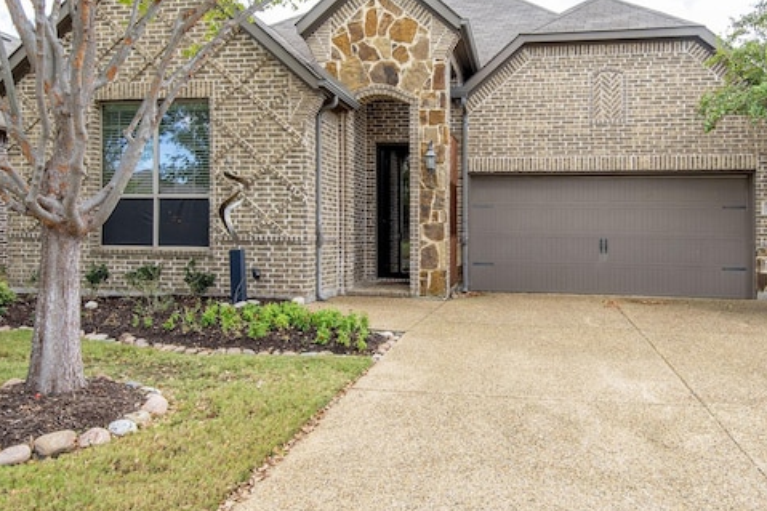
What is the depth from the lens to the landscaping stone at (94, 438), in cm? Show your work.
Opposite edges: (76, 440), (111, 434)
Real span across the line of sight ≈ 20.2 cm
Apparent span = √((111 − 76)² + (440 − 434)²) = 36 px
Focal length ≈ 610 px
Depth = focal length × real span ÷ apparent span = 610 × 20.2 ÷ 36 = 342.3 cm
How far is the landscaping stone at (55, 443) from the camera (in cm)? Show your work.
Opposite edges: (33, 449), (78, 437)
Real span across the line of sight ≈ 25.7 cm
Apparent span = √((78 − 33)² + (449 − 437)²) = 47 px
Depth = focal length × real span ÷ apparent span = 610 × 25.7 ÷ 47 = 333.6 cm
